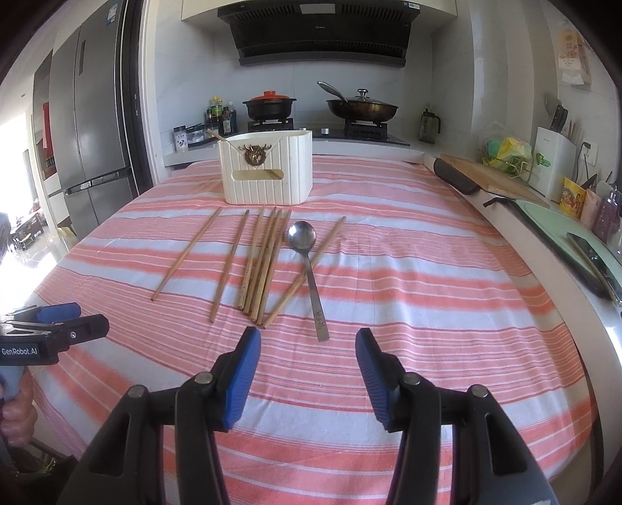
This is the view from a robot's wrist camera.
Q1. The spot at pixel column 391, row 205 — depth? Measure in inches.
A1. 16.3 in.

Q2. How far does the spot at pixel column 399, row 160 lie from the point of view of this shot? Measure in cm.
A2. 73.5 cm.

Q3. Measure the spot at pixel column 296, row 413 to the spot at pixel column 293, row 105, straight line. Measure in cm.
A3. 142.9 cm.

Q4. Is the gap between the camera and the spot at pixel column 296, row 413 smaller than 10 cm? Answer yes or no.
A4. No.

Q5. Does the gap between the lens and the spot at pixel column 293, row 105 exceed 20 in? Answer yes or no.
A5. Yes.

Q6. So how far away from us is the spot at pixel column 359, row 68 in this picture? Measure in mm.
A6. 946 mm.

